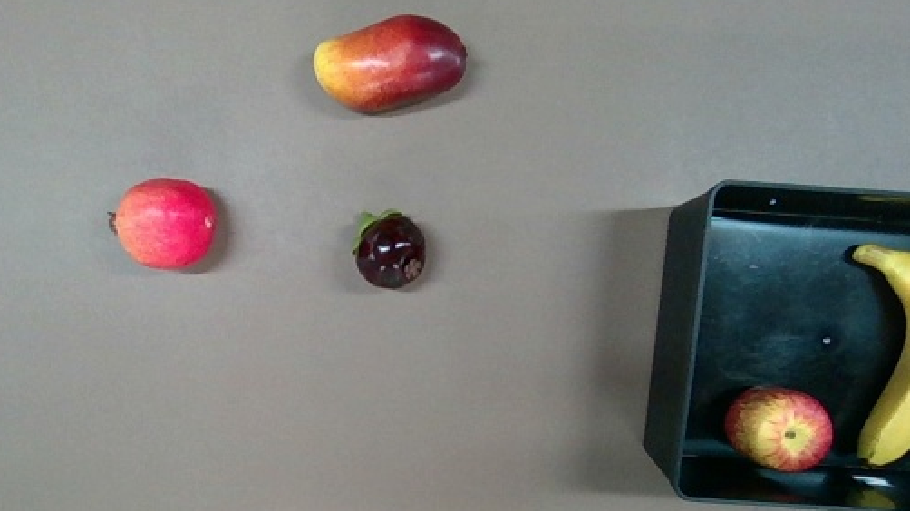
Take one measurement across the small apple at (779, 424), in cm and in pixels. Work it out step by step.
Real size: about 6.8 cm
Edges: (779, 386), (779, 470)
Apparent size = 470 - 386 = 84 px
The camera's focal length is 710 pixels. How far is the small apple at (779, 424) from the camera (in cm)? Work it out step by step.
Depth = focal length * real size / apparent size = 710 * 6.8 / 84 = 57.5 cm
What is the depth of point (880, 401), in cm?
60.8
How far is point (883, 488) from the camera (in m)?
0.584
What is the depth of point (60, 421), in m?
0.651
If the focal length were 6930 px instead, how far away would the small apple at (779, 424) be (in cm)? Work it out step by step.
Depth = focal length * real size / apparent size = 6930 * 6.8 / 84 = 561.0 cm
